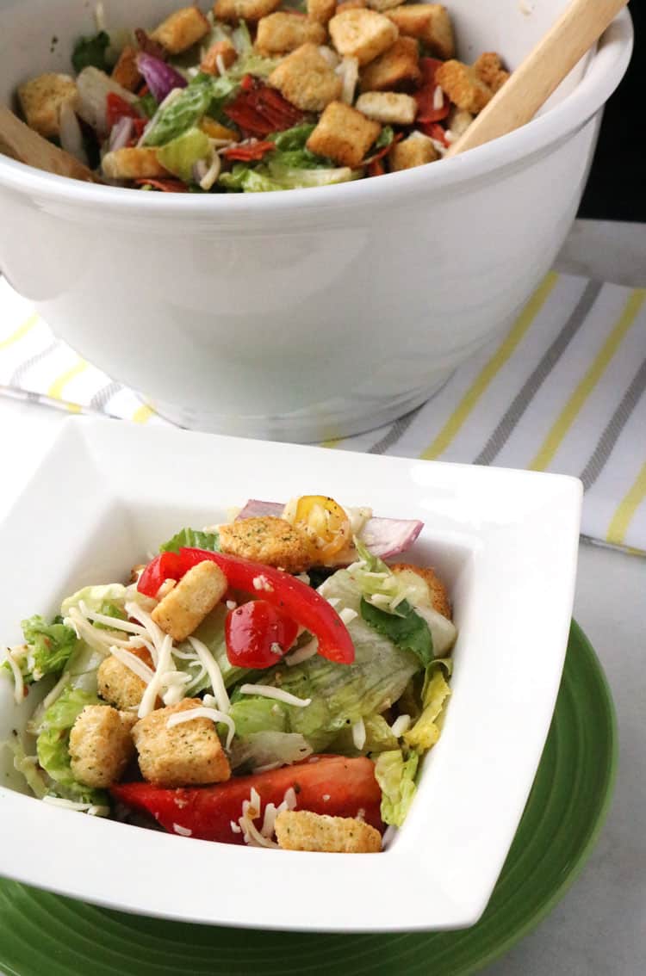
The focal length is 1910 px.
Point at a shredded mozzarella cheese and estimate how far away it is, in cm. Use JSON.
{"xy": [212, 674], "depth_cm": 50.7}
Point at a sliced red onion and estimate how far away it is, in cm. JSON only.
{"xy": [370, 532], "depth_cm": 53.9}
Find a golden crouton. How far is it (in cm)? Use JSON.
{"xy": [326, 834], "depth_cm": 46.8}
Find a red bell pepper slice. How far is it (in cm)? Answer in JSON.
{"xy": [270, 787], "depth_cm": 48.9}
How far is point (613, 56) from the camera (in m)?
0.62
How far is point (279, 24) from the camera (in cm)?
70.1
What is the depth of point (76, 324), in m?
0.64
